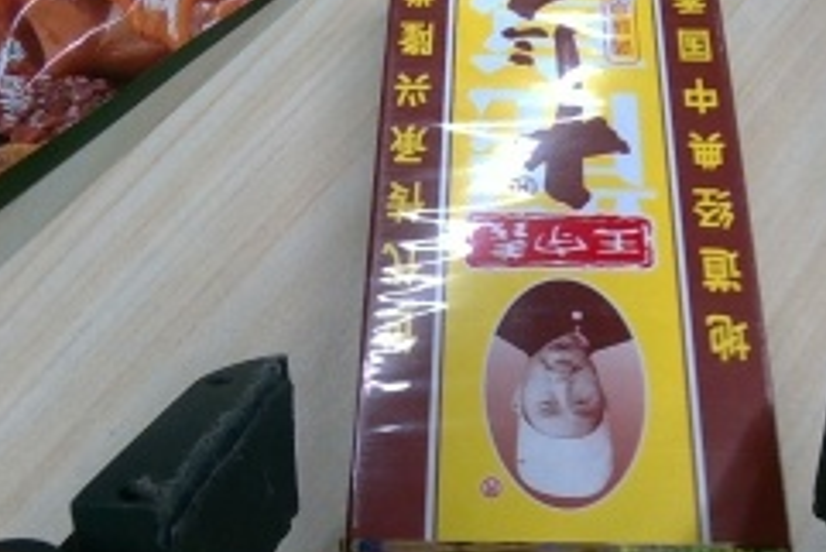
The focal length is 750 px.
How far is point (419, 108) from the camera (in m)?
0.129
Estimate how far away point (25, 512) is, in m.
0.124
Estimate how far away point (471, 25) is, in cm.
13.7
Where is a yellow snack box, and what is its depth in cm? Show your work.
Position in the image: (563, 272)
Edge pixels: (368, 272), (755, 272)
Span in pixels = 755 - 368 = 387 px
Actual span ≈ 6.1 cm
Distance = focal length × actual span / span in pixels = 750 × 6.1 / 387 = 11.8 cm
